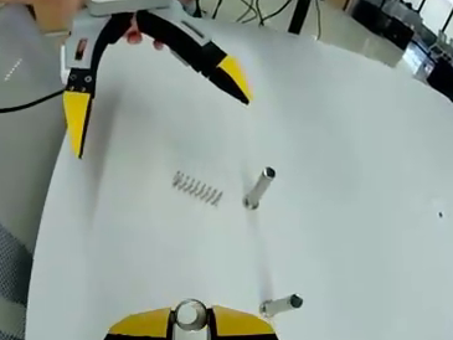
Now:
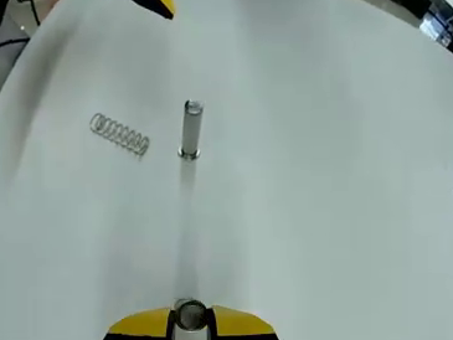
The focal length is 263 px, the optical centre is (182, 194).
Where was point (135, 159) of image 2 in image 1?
[211, 209]
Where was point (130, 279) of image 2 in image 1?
[218, 301]
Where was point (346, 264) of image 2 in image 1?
[361, 279]
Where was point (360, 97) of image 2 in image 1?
[362, 151]
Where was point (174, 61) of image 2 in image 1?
[225, 126]
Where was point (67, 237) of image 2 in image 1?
[163, 272]
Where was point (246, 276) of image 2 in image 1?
[297, 291]
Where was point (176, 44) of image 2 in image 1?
[223, 109]
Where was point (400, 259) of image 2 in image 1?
[398, 274]
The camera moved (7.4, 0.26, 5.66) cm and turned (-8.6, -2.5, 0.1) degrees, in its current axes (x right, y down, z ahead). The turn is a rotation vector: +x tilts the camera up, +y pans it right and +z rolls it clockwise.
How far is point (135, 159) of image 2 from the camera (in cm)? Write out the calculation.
Same point in image 1: (211, 209)
Lens distortion: small
With the camera's turn undone = (211, 209) rotated by (8.6, 2.5, -0.1) degrees = (223, 169)
Parallax in x = 223 − 135 = 88 px
Pixels from centre = 223 − 182 = 41 px
Depth = (focal length × move right − pixels from centre × move ahead) / parallax = (263 × 7.4 − 41 × 5.66) / 88 = (1946.2 − 232.06) / 88 = 1714.14 / 88 = 19.5 cm
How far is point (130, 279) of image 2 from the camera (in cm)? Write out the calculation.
Same point in image 1: (218, 301)
Lens distortion: too large to triangulate
Estimated depth ≈ 16.4 cm
